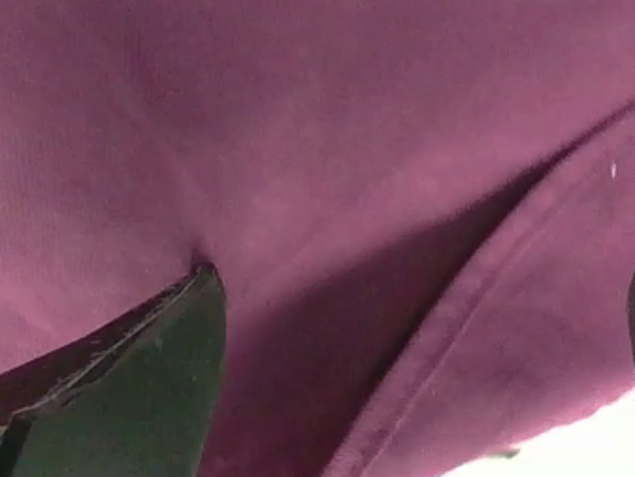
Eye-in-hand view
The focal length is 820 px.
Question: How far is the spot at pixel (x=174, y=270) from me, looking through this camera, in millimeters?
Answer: Roughly 149 mm.

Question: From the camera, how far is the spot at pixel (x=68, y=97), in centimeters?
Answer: Around 11.1 cm.

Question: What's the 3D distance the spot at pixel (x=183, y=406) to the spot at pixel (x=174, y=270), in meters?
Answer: That's roughly 0.029 m.

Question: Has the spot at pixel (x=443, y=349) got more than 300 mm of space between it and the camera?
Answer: no

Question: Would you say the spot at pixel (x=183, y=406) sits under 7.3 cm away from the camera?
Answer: no

